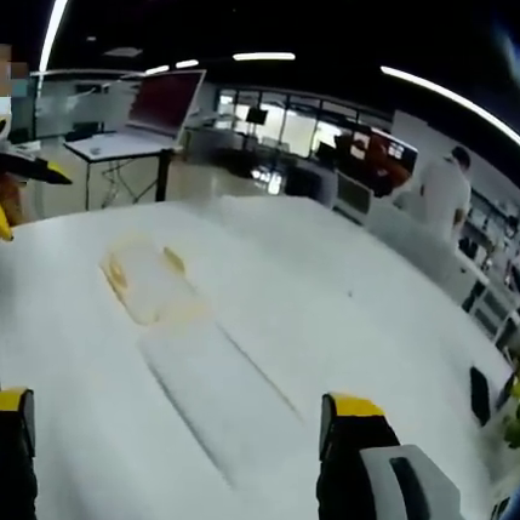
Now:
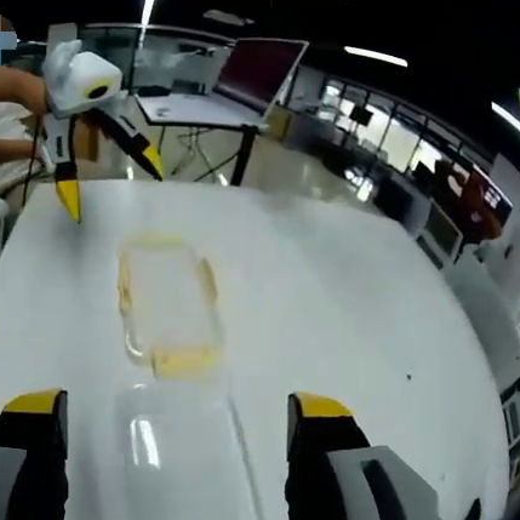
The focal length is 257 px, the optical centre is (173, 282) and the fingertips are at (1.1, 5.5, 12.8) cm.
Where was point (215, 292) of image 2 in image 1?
[182, 268]
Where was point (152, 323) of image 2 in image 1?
[146, 299]
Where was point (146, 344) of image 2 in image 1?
[148, 319]
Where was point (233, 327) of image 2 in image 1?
[208, 292]
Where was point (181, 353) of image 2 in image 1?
[174, 311]
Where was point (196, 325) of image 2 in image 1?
[178, 293]
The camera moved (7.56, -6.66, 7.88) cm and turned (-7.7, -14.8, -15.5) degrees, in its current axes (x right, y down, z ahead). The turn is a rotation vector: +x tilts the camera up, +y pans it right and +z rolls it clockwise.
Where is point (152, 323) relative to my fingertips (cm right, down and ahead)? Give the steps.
In image 1: (146, 299)
Lens distortion: small
Corrected for the turn = (146, 299) rotated by (7.7, 14.8, 15.5) degrees = (213, 266)
Shift in x = 213 - 152 = 61 px
Pixels from centre = 213 - 173 = 40 px
Depth = (focal length × move right - pixels from centre × move ahead) / shift = (257 × 7.56 - 40 × 7.88) / 61 = (1942.92 - 315.2) / 61 = 1627.72 / 61 = 26.7 cm
Right of the camera = (x - centre x) × depth / focal length = (152 - 173) × 26.7 / 257 = -2.2 cm
Down from the camera = (y - centre y) × depth / focal length = (323 - 282) × 26.7 / 257 = 4.3 cm
From the fingertips = (right, down, depth) - fingertips = (-2.2, 4.3, 26.7) - (1.1, 5.5, 12.8) = (-3.3, -1.2, 13.9) cm
Between the fingers? no
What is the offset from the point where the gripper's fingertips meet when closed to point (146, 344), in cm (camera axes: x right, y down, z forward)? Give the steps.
In image 1: (148, 319)
Lens distortion: small
Corrected for the turn = (148, 319) rotated by (7.7, 14.8, 15.5) degrees = (210, 286)
Shift in x = 210 - 146 = 64 px
Pixels from centre = 210 - 173 = 37 px
Depth = (focal length × move right - pixels from centre × move ahead) / shift = (257 × 7.56 - 37 × 7.88) / 64 = (1942.92 - 291.56) / 64 = 1651.36 / 64 = 25.8 cm
Right of the camera ≈ -2.8 cm
Down from the camera ≈ 6.4 cm
From the fingertips = (right, down, depth) - fingertips = (-2.8, 6.4, 25.8) - (1.1, 5.5, 12.8) = (-3.9, 0.9, 13.0) cm
Between the fingers? no
